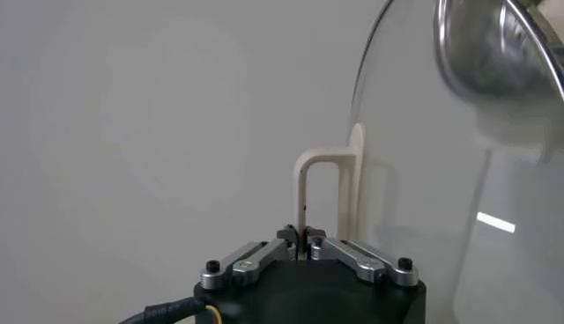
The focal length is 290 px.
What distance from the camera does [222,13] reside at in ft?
1.66

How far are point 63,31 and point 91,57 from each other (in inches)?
2.66

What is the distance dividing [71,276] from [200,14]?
62.8cm

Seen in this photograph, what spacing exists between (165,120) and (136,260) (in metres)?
0.32

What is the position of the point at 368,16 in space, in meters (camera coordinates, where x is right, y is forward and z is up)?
(0.143, 0.490, 0.253)

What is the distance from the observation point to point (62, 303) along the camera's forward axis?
66.2 cm

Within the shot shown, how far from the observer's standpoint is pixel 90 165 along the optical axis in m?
0.58

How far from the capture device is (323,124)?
1.753ft

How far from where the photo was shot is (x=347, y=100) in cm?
52.2

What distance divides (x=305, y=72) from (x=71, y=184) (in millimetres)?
528

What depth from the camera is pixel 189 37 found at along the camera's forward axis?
0.52 meters

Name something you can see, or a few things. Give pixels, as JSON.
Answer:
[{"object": "lid", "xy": [431, 194]}]

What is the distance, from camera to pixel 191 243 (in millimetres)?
605

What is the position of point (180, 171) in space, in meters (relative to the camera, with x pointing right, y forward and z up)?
(-0.208, 0.574, -0.013)

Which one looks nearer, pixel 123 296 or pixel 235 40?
pixel 235 40

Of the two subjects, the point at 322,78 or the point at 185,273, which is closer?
the point at 322,78

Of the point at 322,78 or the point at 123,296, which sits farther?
the point at 123,296

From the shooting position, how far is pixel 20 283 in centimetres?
65.9
